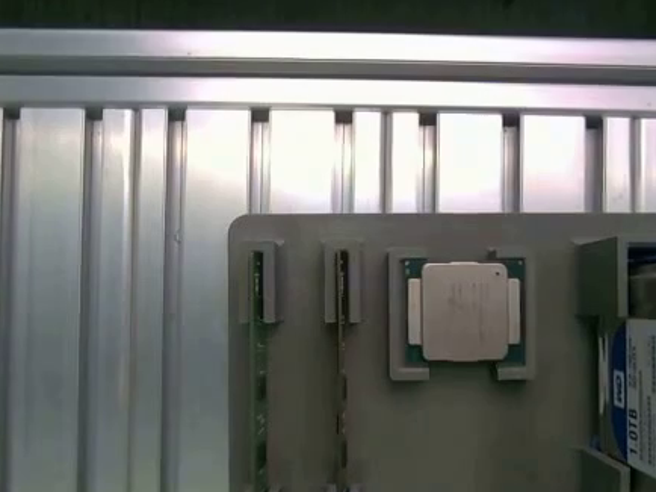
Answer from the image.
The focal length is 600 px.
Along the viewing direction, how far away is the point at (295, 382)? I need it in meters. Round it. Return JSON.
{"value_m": 0.27}
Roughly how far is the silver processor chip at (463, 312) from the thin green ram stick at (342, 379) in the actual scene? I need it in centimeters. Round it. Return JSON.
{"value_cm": 6}
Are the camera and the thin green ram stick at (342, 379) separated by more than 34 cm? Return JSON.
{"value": false}
